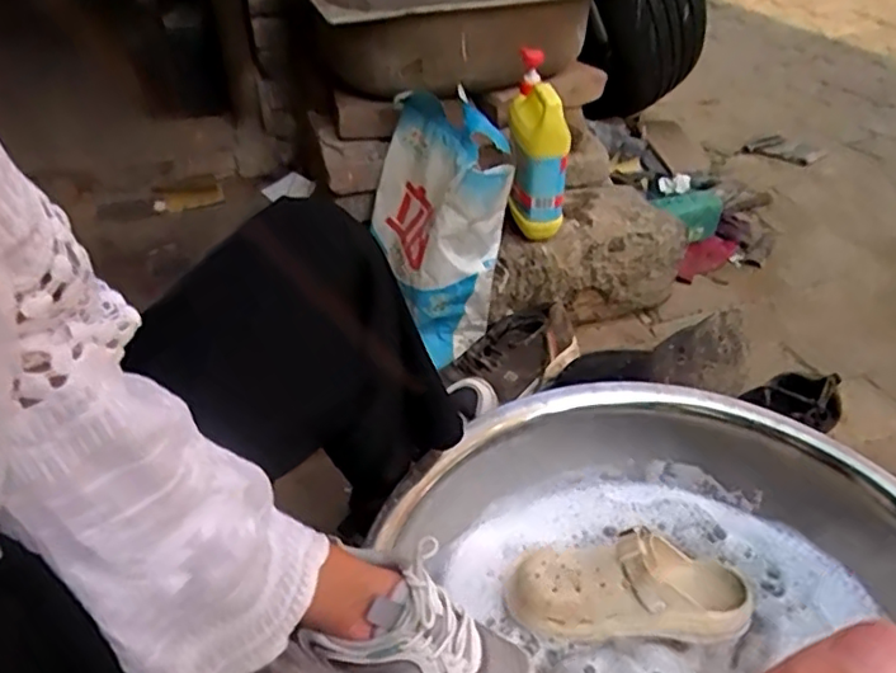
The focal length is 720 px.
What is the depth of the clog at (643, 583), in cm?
74.6
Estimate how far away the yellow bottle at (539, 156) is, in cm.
104.3
